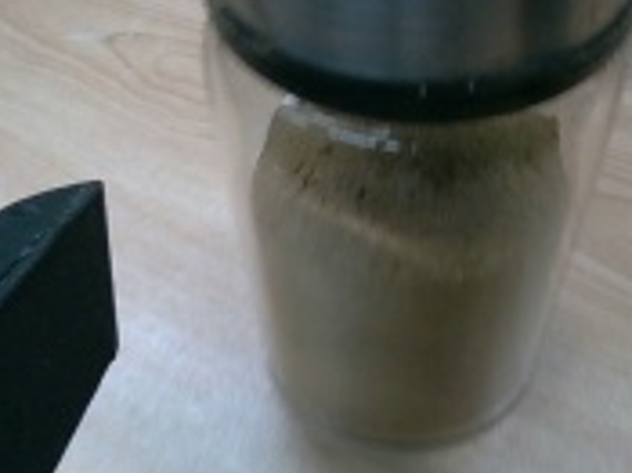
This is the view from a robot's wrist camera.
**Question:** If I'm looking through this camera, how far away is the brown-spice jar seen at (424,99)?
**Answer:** approx. 11 cm

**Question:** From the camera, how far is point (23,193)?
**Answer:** approx. 23 cm

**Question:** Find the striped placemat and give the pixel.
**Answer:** I can't spot any striped placemat.

